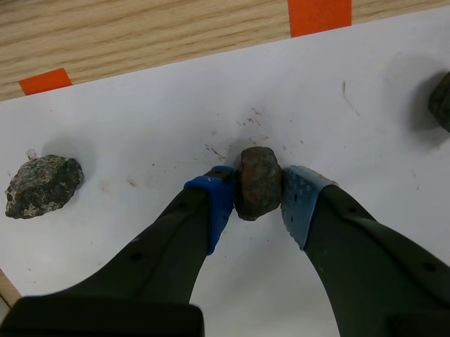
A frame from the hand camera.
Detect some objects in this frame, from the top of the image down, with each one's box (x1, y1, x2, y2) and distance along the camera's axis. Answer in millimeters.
- white paper sheet: [0, 7, 450, 336], 104 mm
- orange tape: [18, 68, 72, 95], 102 mm
- dark gray rock: [236, 147, 283, 221], 116 mm
- dark gray rock: [6, 154, 84, 219], 102 mm

